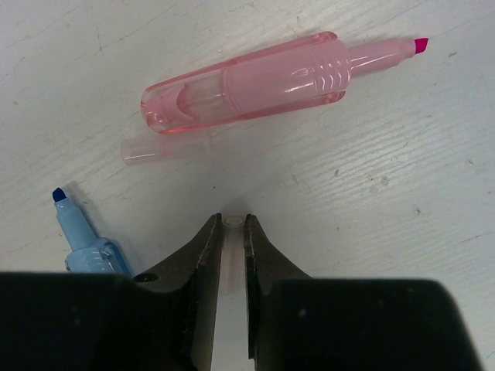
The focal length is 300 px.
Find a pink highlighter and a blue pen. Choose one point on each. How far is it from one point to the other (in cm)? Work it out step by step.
Pink highlighter: pixel (305, 73), depth ≈ 11.7 cm
Blue pen: pixel (93, 255), depth ≈ 14.8 cm
Offset in the image plane ≈ 12.5 cm
Depth offset = 14.8 - 11.7 = 3.1 cm
Straight-line distance = √(offset in the image plane² + depth offset²) = √(12.5² + 3.1²) = 12.9 cm
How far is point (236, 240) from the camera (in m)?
0.154
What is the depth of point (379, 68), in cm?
12.0
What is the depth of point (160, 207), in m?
0.151
